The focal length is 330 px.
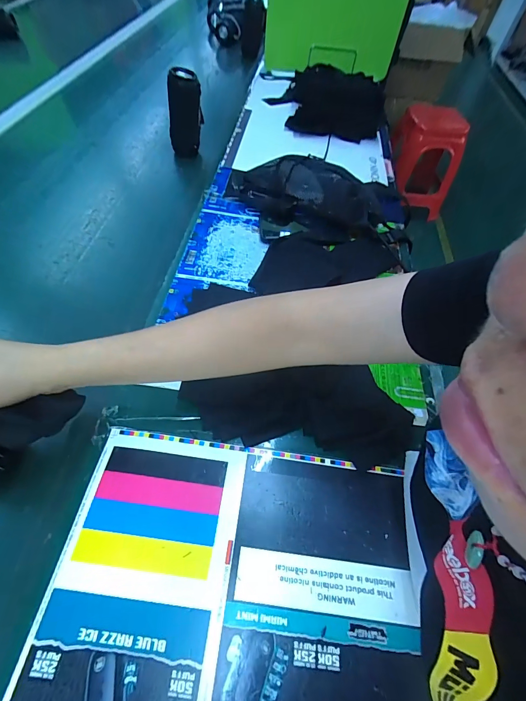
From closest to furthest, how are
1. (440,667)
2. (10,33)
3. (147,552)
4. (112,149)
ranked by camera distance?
(440,667), (147,552), (112,149), (10,33)

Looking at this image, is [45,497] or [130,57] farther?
[130,57]

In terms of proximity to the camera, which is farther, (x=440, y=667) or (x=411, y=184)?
(x=411, y=184)

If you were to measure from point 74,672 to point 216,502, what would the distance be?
0.162 m

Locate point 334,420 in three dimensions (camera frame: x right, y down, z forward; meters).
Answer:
(0.086, 0.084, 0.390)

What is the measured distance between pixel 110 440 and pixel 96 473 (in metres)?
0.036

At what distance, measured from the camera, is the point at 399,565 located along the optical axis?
12.25 inches

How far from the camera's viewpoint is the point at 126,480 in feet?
1.112

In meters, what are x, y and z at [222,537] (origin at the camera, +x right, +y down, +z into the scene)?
(-0.040, 0.182, 0.318)

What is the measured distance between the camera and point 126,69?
88.1 centimetres

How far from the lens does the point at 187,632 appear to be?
279mm

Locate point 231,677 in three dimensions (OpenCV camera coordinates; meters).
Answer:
(-0.025, 0.266, 0.265)

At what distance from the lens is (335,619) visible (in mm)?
289

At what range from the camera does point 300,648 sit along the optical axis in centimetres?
27.7

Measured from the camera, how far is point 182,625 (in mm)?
281

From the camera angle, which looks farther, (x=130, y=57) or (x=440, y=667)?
(x=130, y=57)

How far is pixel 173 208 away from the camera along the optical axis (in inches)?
25.36

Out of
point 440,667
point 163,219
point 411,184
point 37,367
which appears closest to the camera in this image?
point 440,667

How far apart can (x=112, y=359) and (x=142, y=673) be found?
25.6 cm

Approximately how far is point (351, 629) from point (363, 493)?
0.376ft

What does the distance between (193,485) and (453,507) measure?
23.8 centimetres

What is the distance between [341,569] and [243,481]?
123mm

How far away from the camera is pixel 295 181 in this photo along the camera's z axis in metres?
0.608
